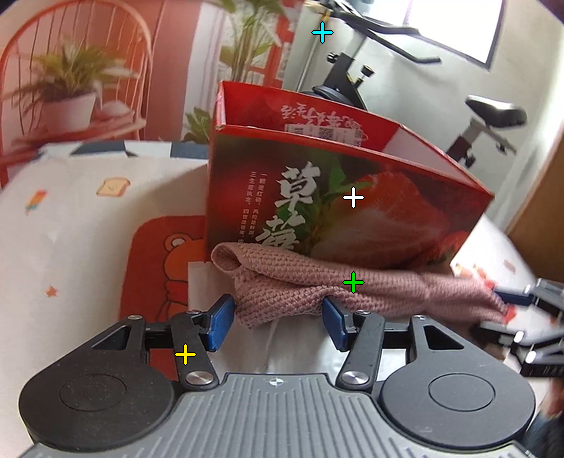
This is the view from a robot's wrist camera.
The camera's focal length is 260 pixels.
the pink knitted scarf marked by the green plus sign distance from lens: 162 millimetres
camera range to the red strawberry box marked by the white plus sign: 194 millimetres
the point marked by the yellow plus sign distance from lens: 70 millimetres
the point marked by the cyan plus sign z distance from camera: 1107 millimetres
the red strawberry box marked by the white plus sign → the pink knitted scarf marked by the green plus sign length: 68 millimetres
